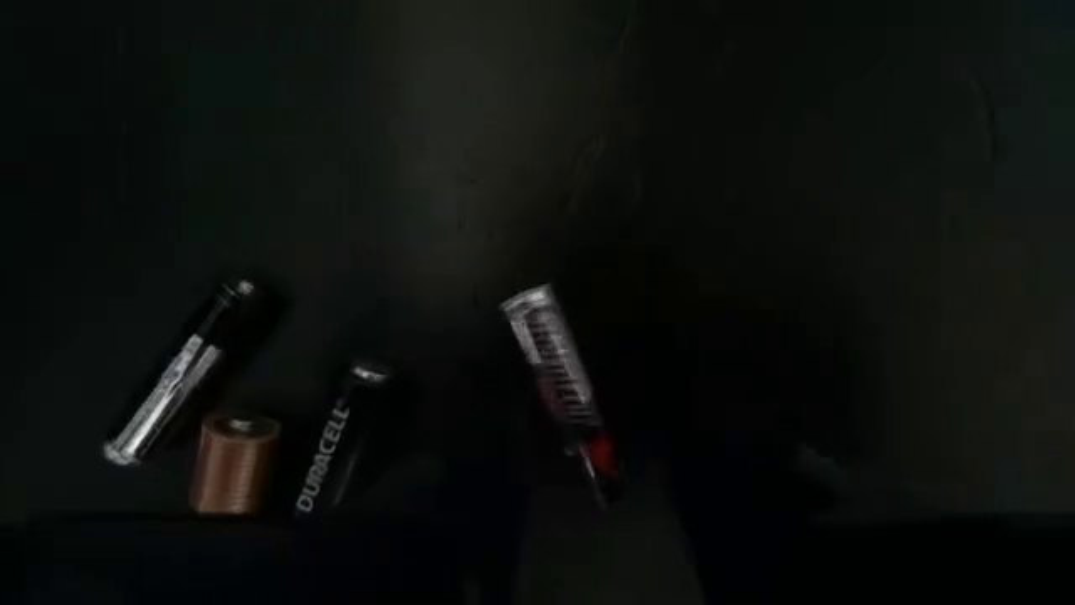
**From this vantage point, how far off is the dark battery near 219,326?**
10cm.

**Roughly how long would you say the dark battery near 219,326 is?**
4cm.

